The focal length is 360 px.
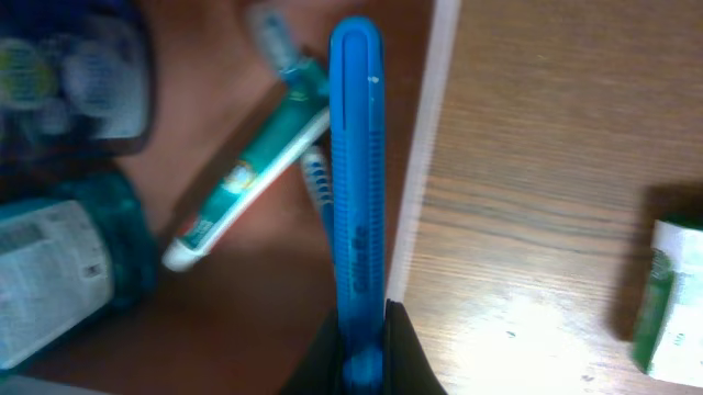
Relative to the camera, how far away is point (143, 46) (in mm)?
187

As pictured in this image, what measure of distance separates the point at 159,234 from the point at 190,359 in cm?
8.1

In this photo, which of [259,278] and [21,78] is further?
[259,278]

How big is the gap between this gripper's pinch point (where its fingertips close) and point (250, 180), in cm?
11.7

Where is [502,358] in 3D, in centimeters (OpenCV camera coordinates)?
(9.8, 10.3, 22.6)

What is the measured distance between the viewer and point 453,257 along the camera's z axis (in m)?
0.213

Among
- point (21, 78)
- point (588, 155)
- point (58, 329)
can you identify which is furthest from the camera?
point (588, 155)

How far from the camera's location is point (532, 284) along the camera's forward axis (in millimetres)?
213

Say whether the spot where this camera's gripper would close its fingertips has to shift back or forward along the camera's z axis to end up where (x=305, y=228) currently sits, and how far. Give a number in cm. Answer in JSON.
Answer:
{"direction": "forward", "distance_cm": 12.1}

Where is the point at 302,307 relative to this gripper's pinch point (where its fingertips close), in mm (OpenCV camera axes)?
(-29, 37, 133)

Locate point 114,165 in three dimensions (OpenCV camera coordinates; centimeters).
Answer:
(-14.4, -1.9, 21.8)

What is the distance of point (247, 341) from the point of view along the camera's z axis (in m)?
0.220

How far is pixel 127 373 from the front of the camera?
0.582ft

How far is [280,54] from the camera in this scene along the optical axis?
0.576 ft

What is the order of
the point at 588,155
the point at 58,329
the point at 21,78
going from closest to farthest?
the point at 21,78, the point at 58,329, the point at 588,155

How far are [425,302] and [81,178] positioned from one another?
0.214 meters

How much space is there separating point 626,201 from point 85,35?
0.917 feet

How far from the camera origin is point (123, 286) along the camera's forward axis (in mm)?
208

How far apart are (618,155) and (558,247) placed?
6.0 cm

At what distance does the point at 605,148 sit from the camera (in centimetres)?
19.2

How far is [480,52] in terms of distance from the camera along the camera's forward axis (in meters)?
0.188

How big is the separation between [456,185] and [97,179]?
0.683ft

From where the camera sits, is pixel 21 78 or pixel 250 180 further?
pixel 250 180

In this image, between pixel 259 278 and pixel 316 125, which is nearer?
pixel 316 125

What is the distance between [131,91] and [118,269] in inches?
3.89

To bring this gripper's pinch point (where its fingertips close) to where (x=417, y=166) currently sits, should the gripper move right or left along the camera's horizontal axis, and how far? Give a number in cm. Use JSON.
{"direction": "right", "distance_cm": 4.0}

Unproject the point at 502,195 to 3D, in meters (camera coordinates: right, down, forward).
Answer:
(0.088, 0.000, 0.203)
